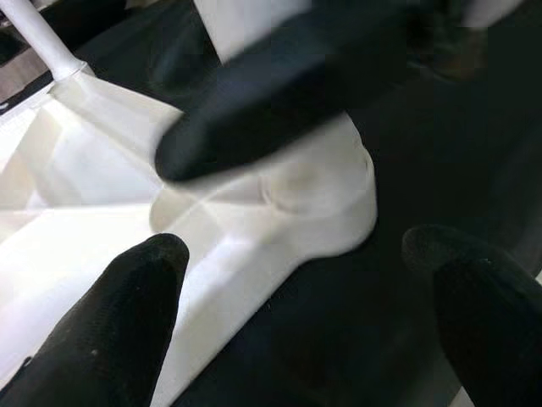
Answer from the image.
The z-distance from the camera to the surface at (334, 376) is 0.154 m.
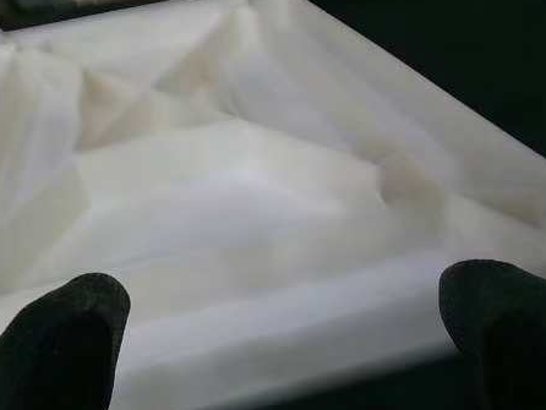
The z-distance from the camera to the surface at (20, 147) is 0.321 m.
